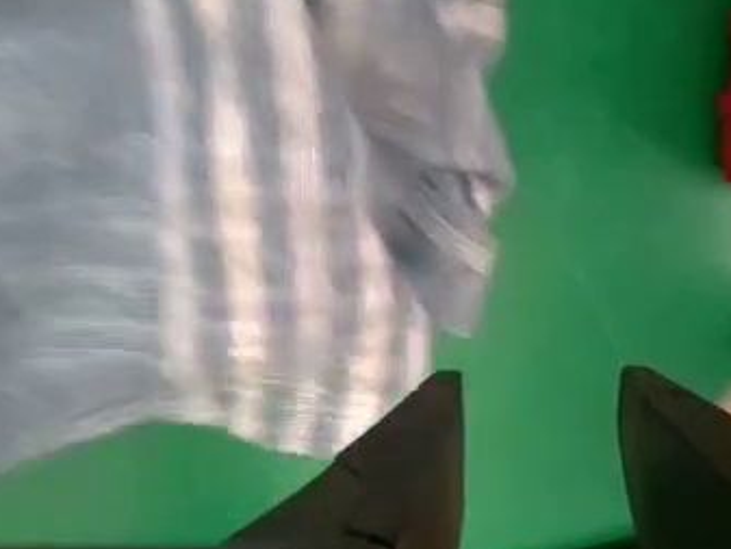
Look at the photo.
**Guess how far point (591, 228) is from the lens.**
The depth is 29.4 centimetres.

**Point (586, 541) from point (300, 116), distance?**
roughly 25.5 centimetres

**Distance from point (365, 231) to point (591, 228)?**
Just about 10.5 centimetres.

